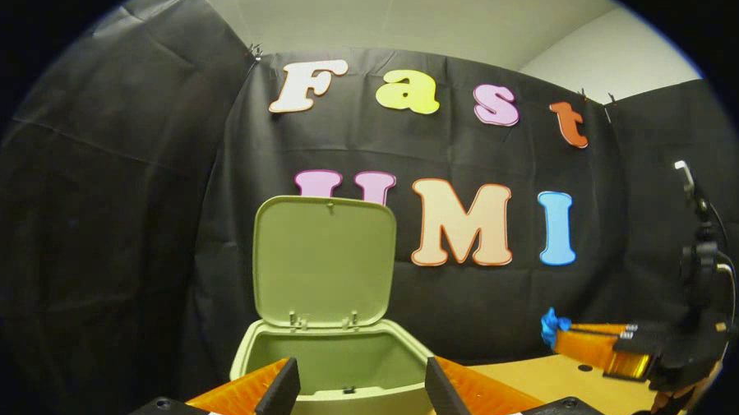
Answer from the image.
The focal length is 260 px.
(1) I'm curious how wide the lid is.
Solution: Something like 17.8 centimetres.
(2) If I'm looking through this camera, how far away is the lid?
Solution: Estimated at 31.4 centimetres.
